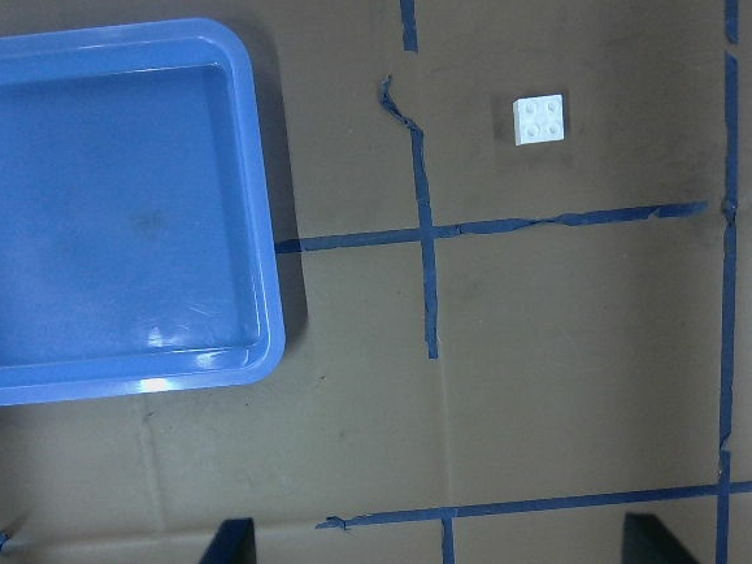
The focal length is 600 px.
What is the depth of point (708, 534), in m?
0.525
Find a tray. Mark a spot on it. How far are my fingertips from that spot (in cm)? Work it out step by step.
Where the fingertips would meet: pixel (436, 533), depth ≈ 16.0 cm
Tray: pixel (270, 259), depth ≈ 45.0 cm
Forward = object depth - fingertip depth = 45.0 - 16.0 = 29.0 cm
Right of the fingertips ≈ -10.5 cm
Down from the fingertips ≈ -9.6 cm
Straight-line distance = √(forward² + right² + down²) = √(29.0² + (-10.5)² + (-9.6)²) = 32.3 cm
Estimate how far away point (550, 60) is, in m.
0.450
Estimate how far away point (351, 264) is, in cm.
47.8
